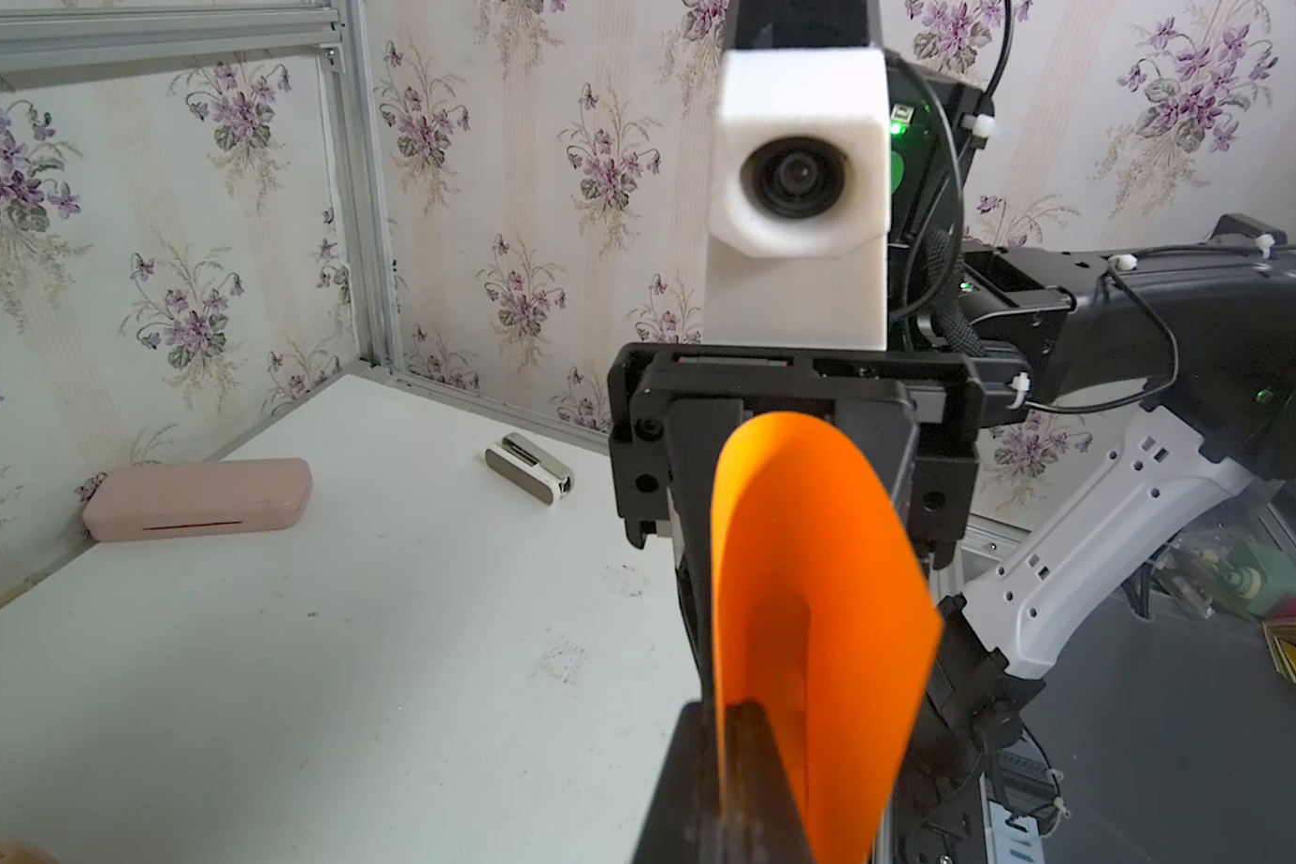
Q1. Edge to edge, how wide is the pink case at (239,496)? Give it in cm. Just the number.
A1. 6.9

